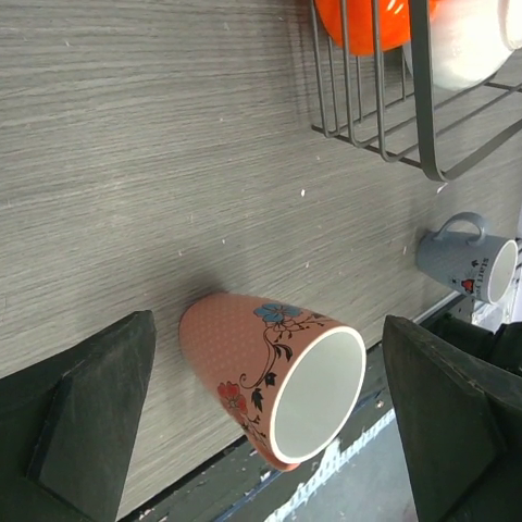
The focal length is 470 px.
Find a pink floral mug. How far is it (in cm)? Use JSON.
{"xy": [276, 358], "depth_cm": 23.7}
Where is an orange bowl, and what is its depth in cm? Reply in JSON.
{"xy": [360, 33], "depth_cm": 28.5}
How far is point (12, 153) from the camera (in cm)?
21.1
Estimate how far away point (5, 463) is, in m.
0.07
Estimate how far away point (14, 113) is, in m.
0.21
